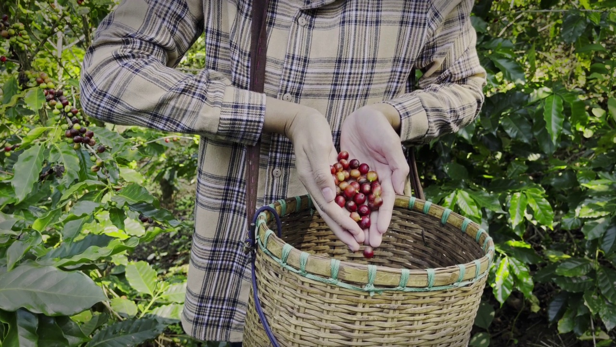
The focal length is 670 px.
Q1. Quick one: how much further out is the shirt cuff seen at (241, 115) than the woven basket rim seen at (381, 272), in meters? Number only.
A1. 0.161

Q2. How far does the handful of coffee berries seen at (356, 190) lie from the point of view of this shot, in meters? Number only.
A2. 0.960

Q3. Length of the straight line joining the woven basket rim seen at (381, 272) and the shirt cuff seen at (241, 115), in meters? Number only.
A3. 0.304

